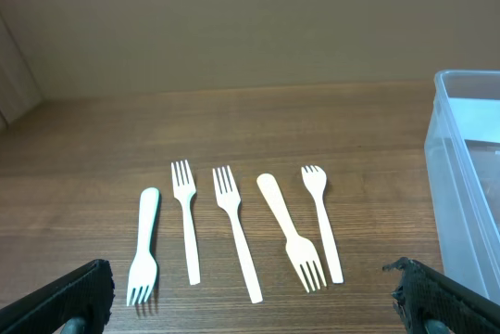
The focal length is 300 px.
- Where's the white fork near [184, 186] relative to the claw, left or right?
(A) left
(B) right
- A
- Report the distance the white fork near [184, 186] lies ahead of the fingertips along the gripper's heading.
(A) 26 cm
(B) 42 cm
- A
- The pale handle near [267, 181]: left or right of the hand?
(A) left
(B) right
- B
- how far do I still have to push forward to be even with the pale handle near [267, 181]
(A) 96 cm
(B) 26 cm
(C) 50 cm
- B
